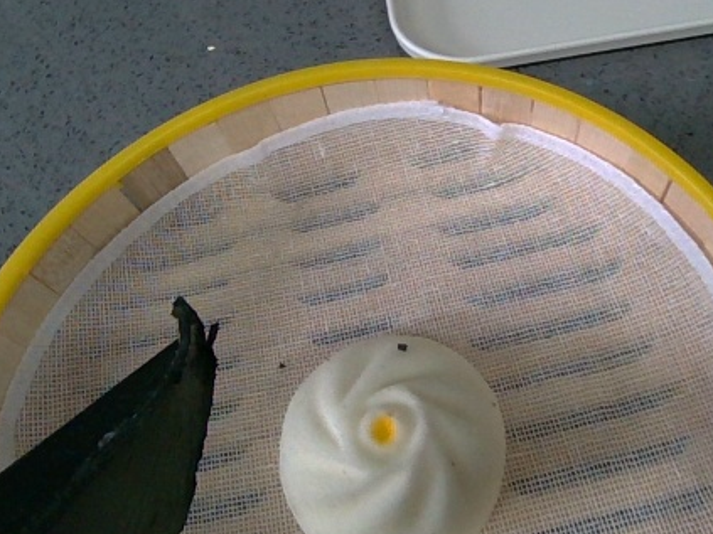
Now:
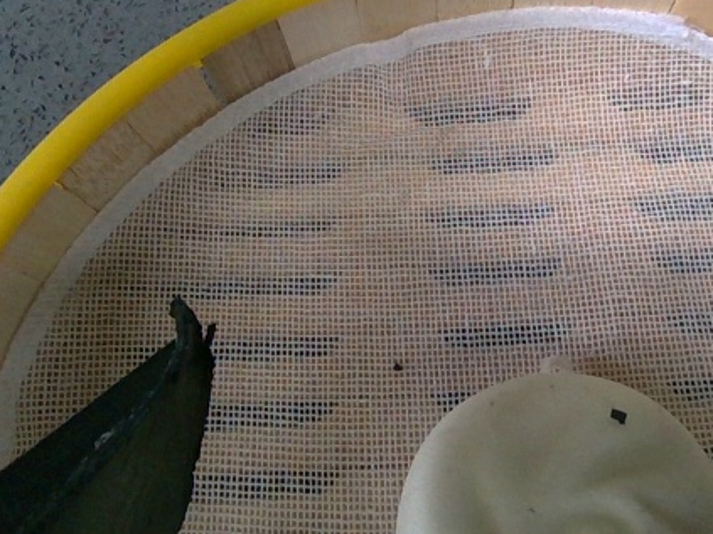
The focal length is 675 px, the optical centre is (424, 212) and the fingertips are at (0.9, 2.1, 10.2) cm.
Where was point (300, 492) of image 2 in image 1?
[221, 462]
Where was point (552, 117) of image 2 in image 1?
[372, 181]
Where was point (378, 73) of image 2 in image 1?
[248, 173]
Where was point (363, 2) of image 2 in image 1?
[225, 127]
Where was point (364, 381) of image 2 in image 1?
[260, 380]
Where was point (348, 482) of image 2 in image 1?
[254, 449]
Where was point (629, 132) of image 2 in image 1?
[426, 181]
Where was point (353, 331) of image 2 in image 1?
[249, 348]
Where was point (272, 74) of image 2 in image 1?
[172, 185]
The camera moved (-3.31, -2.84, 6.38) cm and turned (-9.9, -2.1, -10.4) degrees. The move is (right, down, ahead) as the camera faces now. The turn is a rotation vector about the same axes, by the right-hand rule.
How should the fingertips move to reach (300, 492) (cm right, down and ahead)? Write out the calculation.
In image 1: (221, 462)
Lens distortion: small
With the camera's turn undone = (221, 462) rotated by (9.9, 2.1, 10.4) degrees = (226, 299)
Disparity in y = 299 - 492 = -193 px
Pixels from centre = 299 - 212 = 87 px
Depth = (focal length · move down - pixels from centre · move ahead) / disparity = (675 · (-2.84) - 87 · 6.38) / (-193) = (-1917 - 555.06) / (-193) = -2472.06 / (-193) = 12.8 cm
Right of the camera = (x - centre x) · depth / focal length = (300 - 424) · 12.8 / 675 = -2.4 cm
Down from the camera = (y - centre y) · depth / focal length = (492 - 212) · 12.8 / 675 = 5.3 cm
From the fingertips = (right, down, depth) - fingertips = (-2.4, 5.3, 12.8) - (0.9, 2.1, 10.2) = (-3.3, 3.2, 2.6) cm
Between the fingers? no
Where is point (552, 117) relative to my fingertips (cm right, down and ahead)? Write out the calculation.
In image 1: (372, 181)
Lens distortion: small
With the camera's turn undone = (372, 181) rotated by (9.9, 2.1, 10.4) degrees = (413, 56)
Disparity in x = 413 - 552 = -139 px
Pixels from centre = 413 - 424 = -11 px
Depth = (focal length · move right - pixels from centre · move ahead) / disparity = (675 · (-3.31) - (-11) · 6.38) / (-139) = (-2234.25 - (-70.18)) / (-139) = -2164.07 / (-139) = 15.6 cm
Right of the camera = (x - centre x) · depth / focal length = (552 - 424) · 15.6 / 675 = 3.0 cm
Down from the camera = (y - centre y) · depth / focal length = (117 - 212) · 15.6 / 675 = -2.2 cm
From the fingertips = (right, down, depth) - fingertips = (3.0, -2.2, 15.6) - (0.9, 2.1, 10.2) = (2.1, -4.3, 5.4) cm
Between the fingers? no
